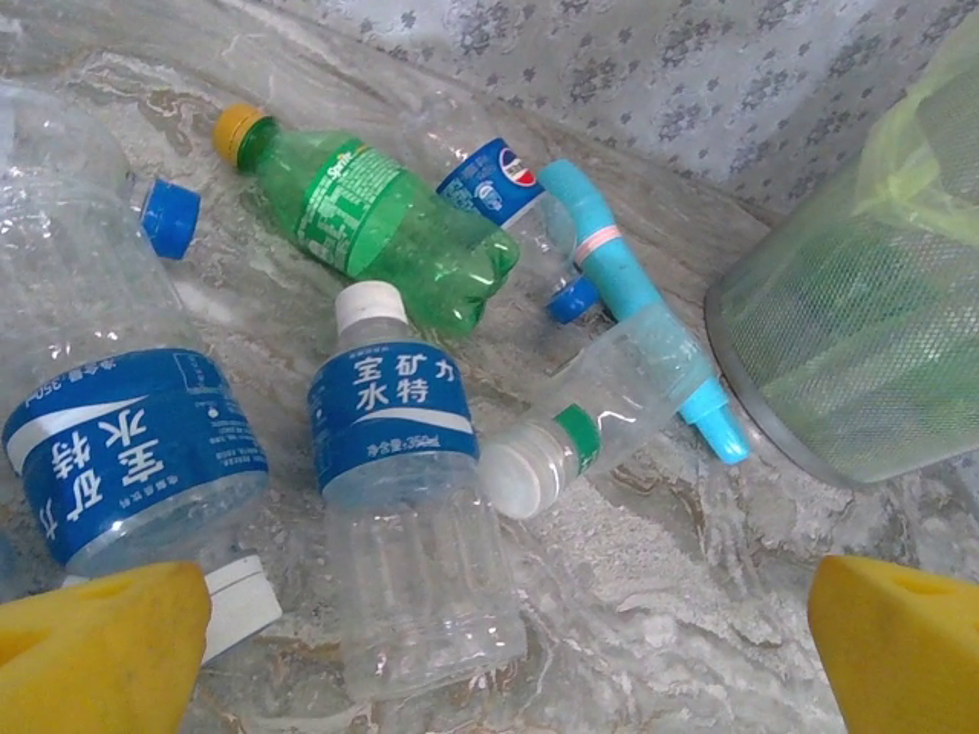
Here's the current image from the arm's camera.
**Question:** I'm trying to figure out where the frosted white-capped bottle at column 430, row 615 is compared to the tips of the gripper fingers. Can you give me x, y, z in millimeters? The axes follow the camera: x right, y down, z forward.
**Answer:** (-22, 43, 94)

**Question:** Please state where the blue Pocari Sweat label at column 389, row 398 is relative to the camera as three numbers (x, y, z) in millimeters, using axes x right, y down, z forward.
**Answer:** (-38, 11, 214)

